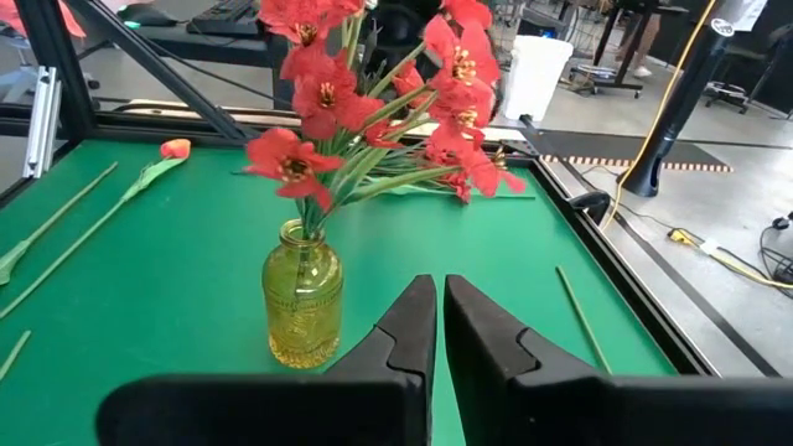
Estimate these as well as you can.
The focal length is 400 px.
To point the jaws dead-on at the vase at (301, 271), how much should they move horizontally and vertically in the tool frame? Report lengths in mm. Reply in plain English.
It's 84 mm to the left and 78 mm down in the gripper's frame.
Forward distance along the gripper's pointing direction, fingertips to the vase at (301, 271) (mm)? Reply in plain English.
Around 167 mm to go.
